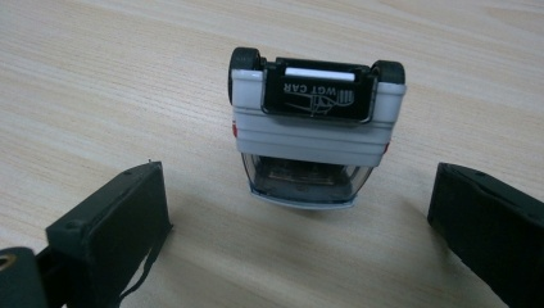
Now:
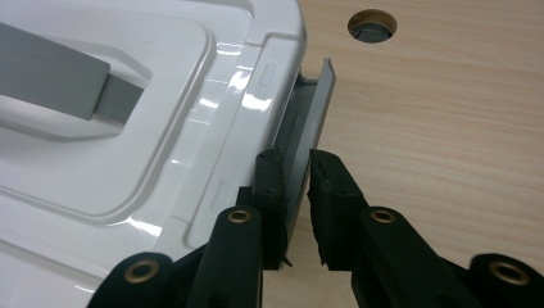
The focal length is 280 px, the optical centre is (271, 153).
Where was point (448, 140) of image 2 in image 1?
out of view
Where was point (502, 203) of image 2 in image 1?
out of view
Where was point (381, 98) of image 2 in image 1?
out of view
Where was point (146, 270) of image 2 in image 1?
on the gripper
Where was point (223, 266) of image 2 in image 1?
on the gripper
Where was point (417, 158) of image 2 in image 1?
out of view
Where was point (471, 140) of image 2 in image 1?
out of view
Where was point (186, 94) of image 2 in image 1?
out of view
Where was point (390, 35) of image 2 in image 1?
out of view
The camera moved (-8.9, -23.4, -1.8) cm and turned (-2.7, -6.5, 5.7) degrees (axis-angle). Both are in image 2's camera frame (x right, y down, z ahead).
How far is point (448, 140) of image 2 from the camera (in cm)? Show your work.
In image 1: out of view, so can't triangulate
Estimated depth ≈ 22.9 cm
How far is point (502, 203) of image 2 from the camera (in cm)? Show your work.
In image 1: out of view, so can't triangulate
Estimated depth ≈ 20.4 cm
